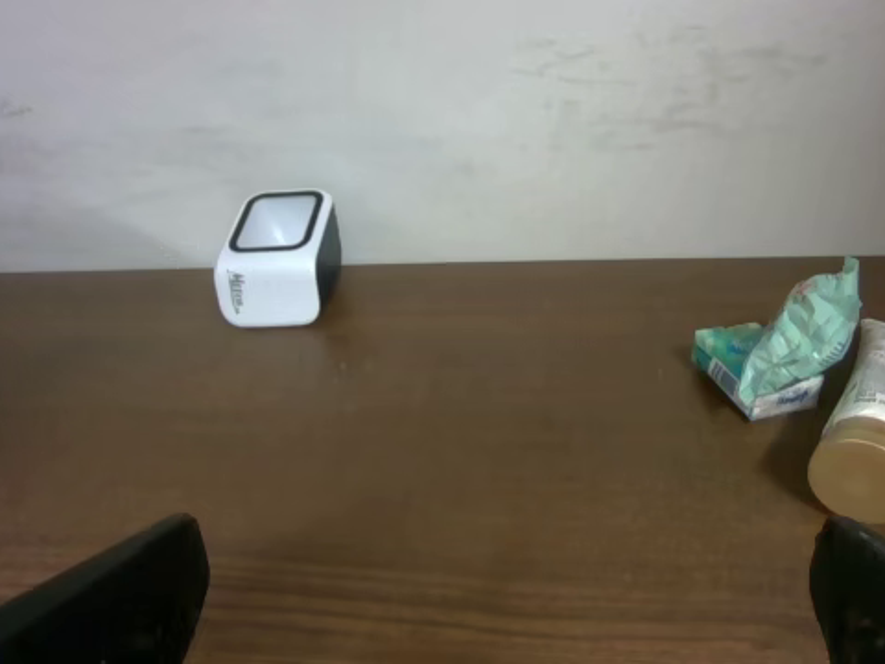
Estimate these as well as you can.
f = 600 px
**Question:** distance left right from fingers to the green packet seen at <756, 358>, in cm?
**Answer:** Right by 15.5cm

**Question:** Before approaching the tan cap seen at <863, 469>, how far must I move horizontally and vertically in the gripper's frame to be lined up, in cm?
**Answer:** Right by 17.9cm, down by 11.4cm

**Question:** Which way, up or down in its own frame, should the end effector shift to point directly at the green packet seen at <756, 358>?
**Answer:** Down

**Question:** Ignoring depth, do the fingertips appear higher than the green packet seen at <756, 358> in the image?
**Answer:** No

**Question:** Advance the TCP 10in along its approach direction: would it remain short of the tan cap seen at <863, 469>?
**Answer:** No

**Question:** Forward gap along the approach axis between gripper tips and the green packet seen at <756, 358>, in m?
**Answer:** 0.254m

